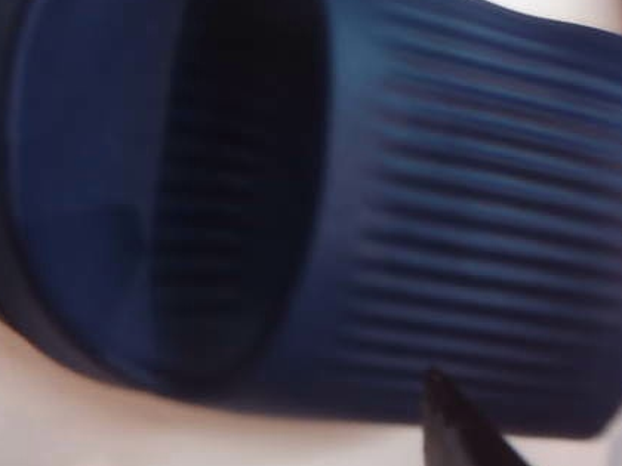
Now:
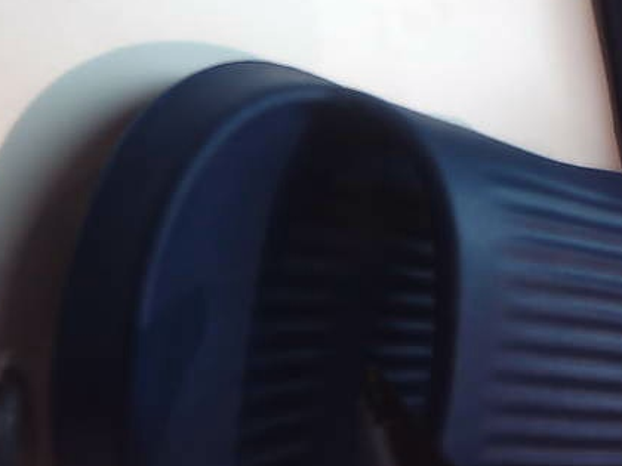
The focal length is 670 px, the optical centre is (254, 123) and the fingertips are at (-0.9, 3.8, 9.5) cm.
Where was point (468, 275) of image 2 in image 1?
[343, 98]
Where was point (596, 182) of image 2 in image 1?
[522, 27]
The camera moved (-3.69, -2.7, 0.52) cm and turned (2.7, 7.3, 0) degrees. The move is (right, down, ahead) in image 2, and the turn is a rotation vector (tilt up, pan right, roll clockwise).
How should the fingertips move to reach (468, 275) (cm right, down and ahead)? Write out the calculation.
In image 1: (343, 98)
Lens distortion: small
Corrected for the turn = (343, 98) rotated by (-2.7, -7.3, 0) degrees = (257, 130)
Parallax in x = 257 - 468 = -211 px
Pixels from centre = 257 - 254 = 3 px
Depth = (focal length * move right - pixels from centre * move ahead) / parallax = (670 * (-3.69) - 3 * 0.52) / (-211) = (-2472.3 - 1.56) / (-211) = -2473.86 / (-211) = 11.7 cm
Right of the camera = (x - centre x) * depth / focal length = (468 - 254) * 11.7 / 670 = 3.7 cm
Down from the camera = (y - centre y) * depth / focal length = (275 - 123) * 11.7 / 670 = 2.7 cm
From the fingertips = (right, down, depth) - fingertips = (3.7, 2.7, 11.7) - (-0.9, 3.8, 9.5) = (4.6, -1.1, 2.2) cm
Would the fingertips close on that exact spot? no
